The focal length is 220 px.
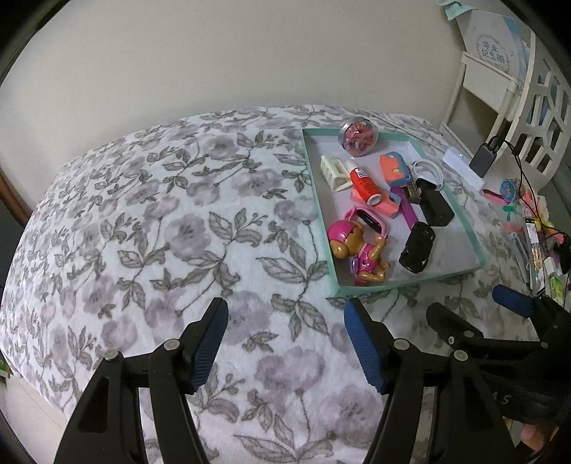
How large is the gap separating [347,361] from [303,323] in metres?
0.06

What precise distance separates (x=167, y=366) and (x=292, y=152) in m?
0.36

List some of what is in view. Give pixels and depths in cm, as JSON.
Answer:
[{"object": "plush blanket", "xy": [161, 221], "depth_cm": 28.8}]

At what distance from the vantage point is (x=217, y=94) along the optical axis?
45.1cm

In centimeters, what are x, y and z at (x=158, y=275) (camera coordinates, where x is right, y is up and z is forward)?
(-15.9, -3.8, 24.3)

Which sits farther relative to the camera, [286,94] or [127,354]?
[286,94]

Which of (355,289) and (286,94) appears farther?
(286,94)

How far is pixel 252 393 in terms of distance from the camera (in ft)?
0.58

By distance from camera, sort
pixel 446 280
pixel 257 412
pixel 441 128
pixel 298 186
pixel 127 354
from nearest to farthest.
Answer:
pixel 257 412 < pixel 127 354 < pixel 446 280 < pixel 298 186 < pixel 441 128

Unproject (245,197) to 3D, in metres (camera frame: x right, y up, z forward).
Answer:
(-0.055, 0.068, 0.306)

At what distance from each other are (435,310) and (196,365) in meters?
0.15

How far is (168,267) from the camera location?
24.8 centimetres

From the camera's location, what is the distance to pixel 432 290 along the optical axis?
0.23m

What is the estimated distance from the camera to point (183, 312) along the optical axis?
0.22 meters

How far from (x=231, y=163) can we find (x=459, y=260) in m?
0.40

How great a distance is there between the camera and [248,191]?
0.31m

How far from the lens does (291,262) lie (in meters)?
0.25

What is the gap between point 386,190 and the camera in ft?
0.93
